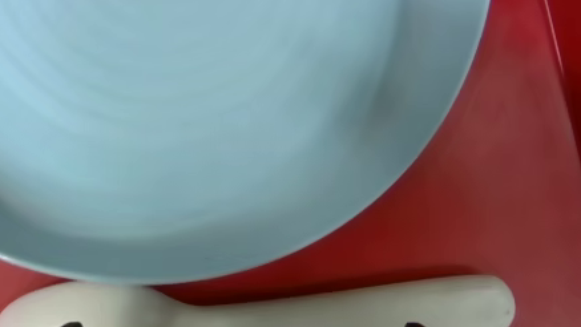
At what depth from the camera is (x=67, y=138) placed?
0.384ft

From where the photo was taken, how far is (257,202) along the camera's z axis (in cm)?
12.3

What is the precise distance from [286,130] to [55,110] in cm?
6.7

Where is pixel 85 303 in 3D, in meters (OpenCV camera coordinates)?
(-0.057, 0.039, 0.113)

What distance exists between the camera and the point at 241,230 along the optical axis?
0.390ft

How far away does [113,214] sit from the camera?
0.117m

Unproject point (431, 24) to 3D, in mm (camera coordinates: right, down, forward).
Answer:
(39, -39, 128)

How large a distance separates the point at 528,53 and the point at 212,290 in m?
0.131

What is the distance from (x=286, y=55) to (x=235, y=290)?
0.240 feet

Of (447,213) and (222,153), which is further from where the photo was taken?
(447,213)

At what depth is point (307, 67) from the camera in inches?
5.26

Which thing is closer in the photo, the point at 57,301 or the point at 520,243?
the point at 57,301

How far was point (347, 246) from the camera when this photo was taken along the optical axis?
0.139 m

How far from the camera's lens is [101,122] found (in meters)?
0.119

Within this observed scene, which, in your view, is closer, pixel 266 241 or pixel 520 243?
pixel 266 241

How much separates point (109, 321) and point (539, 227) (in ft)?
0.473

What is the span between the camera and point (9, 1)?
11.4 cm

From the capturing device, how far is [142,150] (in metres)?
0.122

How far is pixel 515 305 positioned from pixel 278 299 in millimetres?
85

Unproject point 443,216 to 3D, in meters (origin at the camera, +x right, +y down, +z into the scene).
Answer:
(0.050, 0.018, 0.148)

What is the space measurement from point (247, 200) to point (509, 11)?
0.357ft
